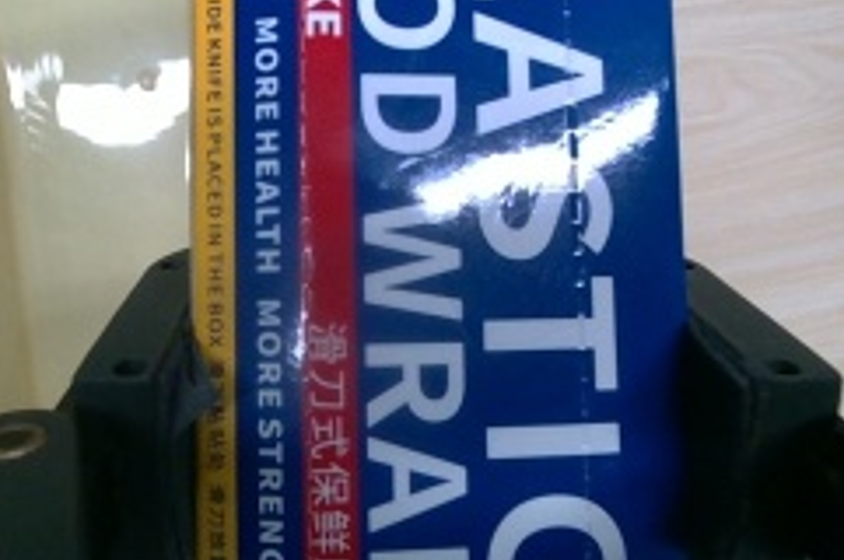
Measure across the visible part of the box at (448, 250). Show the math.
Real size ≈ 5.4 cm
Endpoints: (193, 253), (680, 248)
Size in the image = √((680 − 193)² + (253 − 248)²) = 487 px
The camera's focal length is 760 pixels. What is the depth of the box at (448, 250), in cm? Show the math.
Distance from the camera = focal length × real size ÷ size in the image = 760 × 5.4 ÷ 487 = 8.4 cm
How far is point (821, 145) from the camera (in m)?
0.43
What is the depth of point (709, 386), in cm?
8.0
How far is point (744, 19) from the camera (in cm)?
42.0
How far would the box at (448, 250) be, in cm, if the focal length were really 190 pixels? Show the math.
Distance from the camera = focal length × real size ÷ size in the image = 190 × 5.4 ÷ 487 = 2.1 cm
